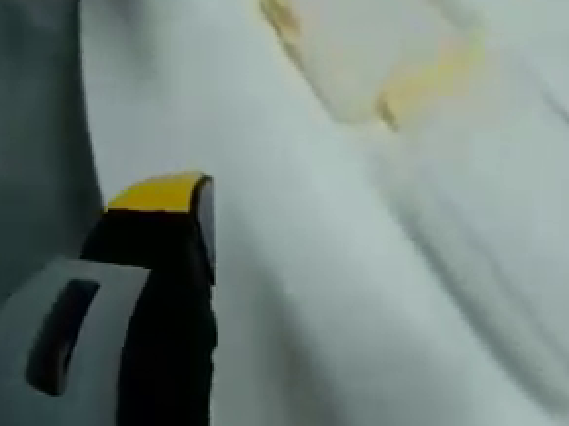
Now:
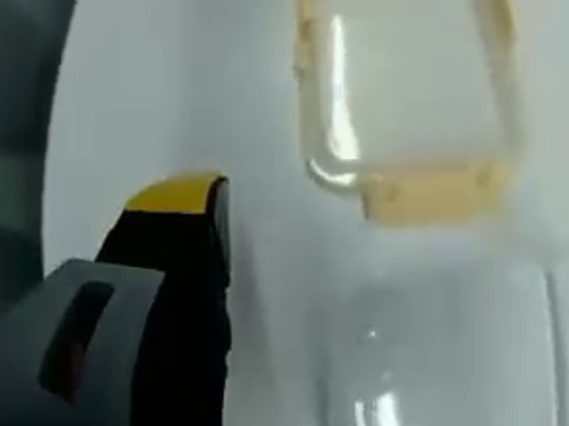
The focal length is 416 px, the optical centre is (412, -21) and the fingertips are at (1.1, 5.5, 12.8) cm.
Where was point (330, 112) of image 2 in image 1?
[325, 69]
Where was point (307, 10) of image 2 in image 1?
[280, 2]
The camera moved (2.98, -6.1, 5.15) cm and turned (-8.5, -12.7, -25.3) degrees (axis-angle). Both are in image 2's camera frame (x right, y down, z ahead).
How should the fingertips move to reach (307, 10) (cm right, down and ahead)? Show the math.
Match in image 1: (280, 2)
Lens distortion: small
Without the rotation = (280, 2) rotated by (8.5, 12.7, 25.3) degrees = (389, -95)
Disparity in y = -95 − 10 = -105 px
Pixels from centre = -95 − (-21) = -74 px
Depth = (focal length × move down − pixels from centre × move ahead) / disparity = (416 × (-6.1) − (-74) × 5.15) / (-105) = (-2537.6 − (-381.1)) / (-105) = -2156.5 / (-105) = 20.5 cm
Right of the camera ≈ -5.4 cm
Down from the camera ≈ 1.6 cm
From the fingertips = (right, down, depth) − fingertips = (-5.4, 1.6, 20.5) − (1.1, 5.5, 12.8) = (-6.5, -3.9, 7.7) cm
Between the fingers? no
